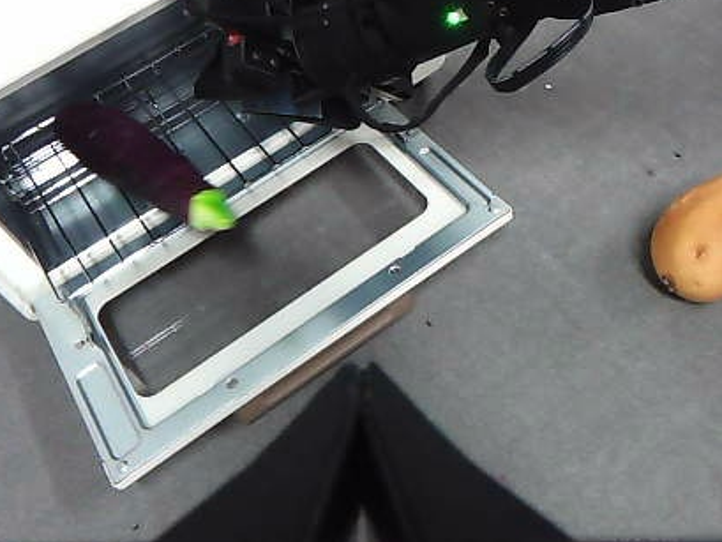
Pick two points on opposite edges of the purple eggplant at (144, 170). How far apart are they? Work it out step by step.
True size ≈ 4.2 cm
Endpoints: (130, 193), (164, 142)
Size in the image = √((164 - 130)² + (193 - 142)²) = 61 px
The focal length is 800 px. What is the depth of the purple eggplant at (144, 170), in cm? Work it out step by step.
Distance from the camera = focal length × true size / size in the image = 800 × 4.2 / 61 = 55.1 cm
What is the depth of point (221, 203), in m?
0.52
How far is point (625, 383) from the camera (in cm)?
47.6
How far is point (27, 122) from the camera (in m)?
0.64
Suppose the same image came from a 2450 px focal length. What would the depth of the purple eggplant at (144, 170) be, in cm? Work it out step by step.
Distance from the camera = focal length × true size / size in the image = 2450 × 4.2 / 61 = 168.7 cm
